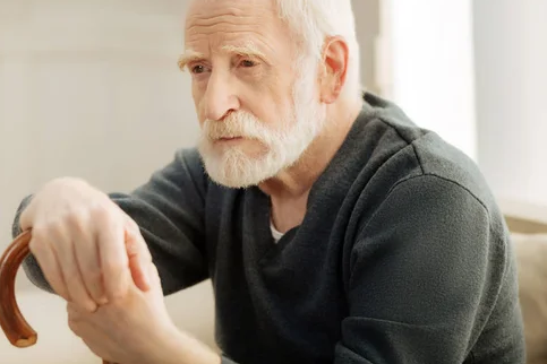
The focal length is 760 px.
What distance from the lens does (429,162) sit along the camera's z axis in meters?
1.06

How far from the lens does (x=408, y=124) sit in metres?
1.20

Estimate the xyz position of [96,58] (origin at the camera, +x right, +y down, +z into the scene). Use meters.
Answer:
(-0.55, -0.39, 2.35)

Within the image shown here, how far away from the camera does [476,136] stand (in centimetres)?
228

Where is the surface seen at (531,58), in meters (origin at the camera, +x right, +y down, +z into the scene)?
(0.69, -0.33, 2.02)

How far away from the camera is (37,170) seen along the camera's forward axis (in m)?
2.34

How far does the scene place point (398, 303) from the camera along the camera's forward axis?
37.8 inches

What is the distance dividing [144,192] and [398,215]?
1.81ft

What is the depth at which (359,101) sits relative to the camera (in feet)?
4.28

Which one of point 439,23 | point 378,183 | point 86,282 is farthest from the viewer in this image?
point 439,23

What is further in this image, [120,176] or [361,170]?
[120,176]

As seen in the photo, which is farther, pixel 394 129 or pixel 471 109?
pixel 471 109

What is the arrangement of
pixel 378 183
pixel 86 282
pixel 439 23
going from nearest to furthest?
pixel 86 282 → pixel 378 183 → pixel 439 23

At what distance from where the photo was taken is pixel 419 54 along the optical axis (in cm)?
249

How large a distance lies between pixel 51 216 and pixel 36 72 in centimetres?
164

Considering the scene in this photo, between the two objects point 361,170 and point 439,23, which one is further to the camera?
point 439,23

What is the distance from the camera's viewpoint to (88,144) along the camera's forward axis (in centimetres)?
238

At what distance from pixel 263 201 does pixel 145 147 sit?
47.1 inches

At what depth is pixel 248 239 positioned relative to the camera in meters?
1.29

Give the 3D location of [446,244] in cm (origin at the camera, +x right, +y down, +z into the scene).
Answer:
(22, 8, 98)

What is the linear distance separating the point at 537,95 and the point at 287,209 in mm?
1021

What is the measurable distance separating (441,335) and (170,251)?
22.1 inches

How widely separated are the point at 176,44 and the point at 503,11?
1.00 meters
